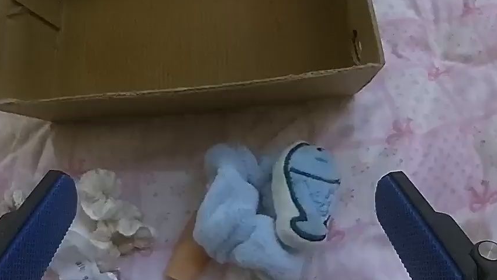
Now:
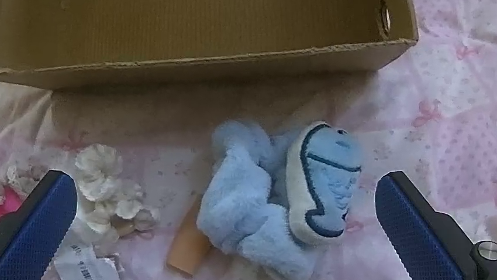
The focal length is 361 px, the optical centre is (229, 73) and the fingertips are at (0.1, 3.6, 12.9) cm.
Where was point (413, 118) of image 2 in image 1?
[386, 136]
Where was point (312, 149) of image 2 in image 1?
[294, 164]
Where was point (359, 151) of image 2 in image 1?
[337, 166]
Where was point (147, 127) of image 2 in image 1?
[142, 154]
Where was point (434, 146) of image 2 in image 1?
[407, 159]
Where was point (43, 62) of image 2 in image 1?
[44, 94]
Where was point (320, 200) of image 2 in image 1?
[303, 209]
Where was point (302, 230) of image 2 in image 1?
[287, 235]
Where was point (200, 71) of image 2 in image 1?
[190, 100]
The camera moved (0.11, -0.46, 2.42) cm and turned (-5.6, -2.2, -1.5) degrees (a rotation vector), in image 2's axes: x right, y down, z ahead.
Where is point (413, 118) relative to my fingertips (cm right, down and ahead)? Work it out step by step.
Match in image 1: (386, 136)
Lens distortion: too large to triangulate
Depth by eye ≈ 21.1 cm
Right of the camera ≈ 11.9 cm
Down from the camera ≈ 2.9 cm
Offset = (right, down, depth) − fingertips = (11.9, 2.9, 21.1) − (0.1, 3.6, 12.9) = (11.8, -0.7, 8.2) cm
Is that point where the fingertips would close? no
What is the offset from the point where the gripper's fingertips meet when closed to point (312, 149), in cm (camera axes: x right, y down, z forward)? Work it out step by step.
Match in image 1: (294, 164)
Lens distortion: small
With the camera's turn undone = (294, 164) rotated by (5.6, 2.2, 1.5) degrees = (305, 130)
Parallax in y = 130 − 149 = -19 px
Pixels from centre = 130 − 73 = 57 px
Depth = (focal length × move down − pixels from centre × move ahead) ÷ parallax = (361 × (-0.46) − 57 × 2.42) ÷ (-19) = (-166.06 − 137.94) ÷ (-19) = -304 ÷ (-19) = 16.0 cm
Right of the camera ≈ 3.8 cm
Down from the camera ≈ 3.5 cm
Offset = (right, down, depth) − fingertips = (3.8, 3.5, 16.0) − (0.1, 3.6, 12.9) = (3.7, -0.1, 3.1) cm
Is that point where the fingertips would close? no
